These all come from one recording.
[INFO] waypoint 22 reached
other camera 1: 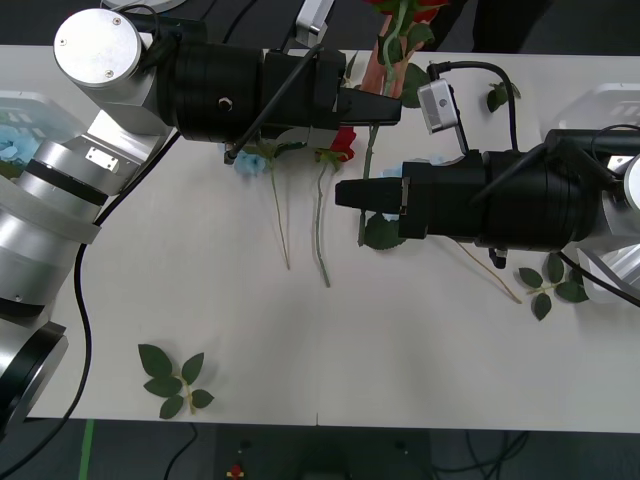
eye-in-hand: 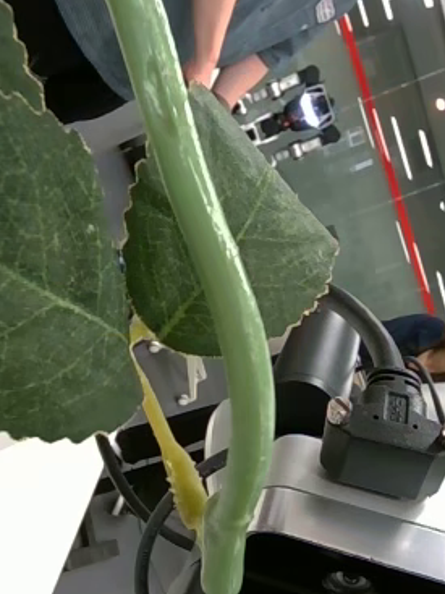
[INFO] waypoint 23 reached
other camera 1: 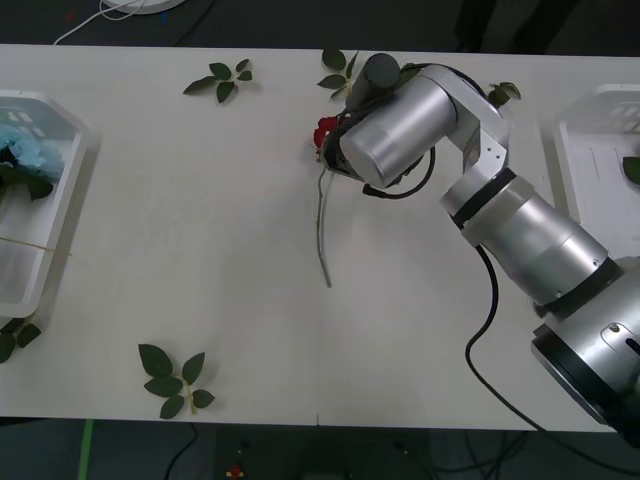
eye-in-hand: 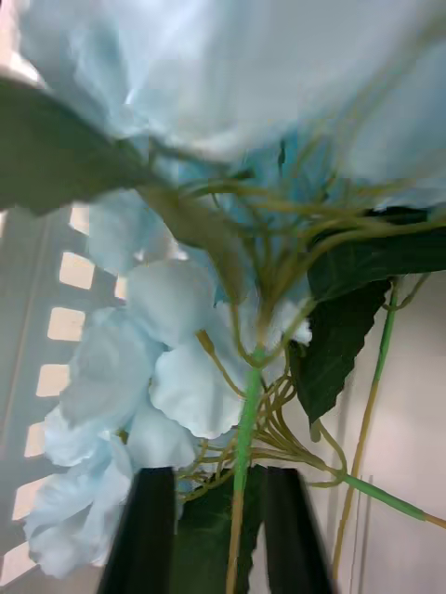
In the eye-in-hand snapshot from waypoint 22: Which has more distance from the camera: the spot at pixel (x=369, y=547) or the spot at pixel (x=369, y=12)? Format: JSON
{"result": "spot at pixel (x=369, y=12)"}
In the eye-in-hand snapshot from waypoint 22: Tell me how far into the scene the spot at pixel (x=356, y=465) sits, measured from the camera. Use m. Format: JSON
{"result_m": 0.11}
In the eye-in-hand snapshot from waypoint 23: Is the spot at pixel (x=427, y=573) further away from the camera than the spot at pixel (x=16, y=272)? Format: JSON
{"result": true}
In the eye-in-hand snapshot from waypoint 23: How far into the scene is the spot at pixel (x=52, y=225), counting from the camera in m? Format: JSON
{"result_m": 0.15}
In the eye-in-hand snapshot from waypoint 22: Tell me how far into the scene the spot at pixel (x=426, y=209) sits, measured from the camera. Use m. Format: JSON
{"result_m": 4.71}
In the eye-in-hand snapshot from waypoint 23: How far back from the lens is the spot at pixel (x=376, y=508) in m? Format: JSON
{"result_m": 0.18}
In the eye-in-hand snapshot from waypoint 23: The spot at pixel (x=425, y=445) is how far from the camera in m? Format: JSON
{"result_m": 0.18}
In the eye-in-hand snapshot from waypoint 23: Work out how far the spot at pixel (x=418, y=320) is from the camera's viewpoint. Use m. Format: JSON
{"result_m": 0.19}
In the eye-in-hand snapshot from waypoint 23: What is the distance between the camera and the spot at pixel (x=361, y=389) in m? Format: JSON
{"result_m": 0.19}
